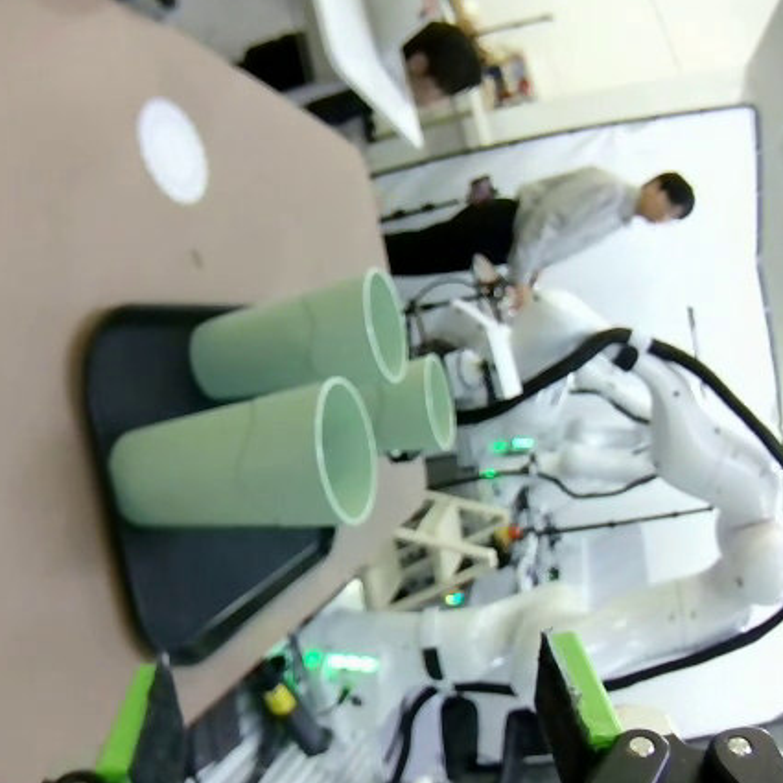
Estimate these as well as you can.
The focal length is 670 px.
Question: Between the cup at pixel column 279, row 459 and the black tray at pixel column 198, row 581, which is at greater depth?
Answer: the black tray

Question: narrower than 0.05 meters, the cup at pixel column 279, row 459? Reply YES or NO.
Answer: NO

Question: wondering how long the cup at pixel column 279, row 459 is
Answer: 17.1 centimeters

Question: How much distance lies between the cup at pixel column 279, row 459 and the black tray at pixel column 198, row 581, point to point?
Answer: 18.7 centimeters

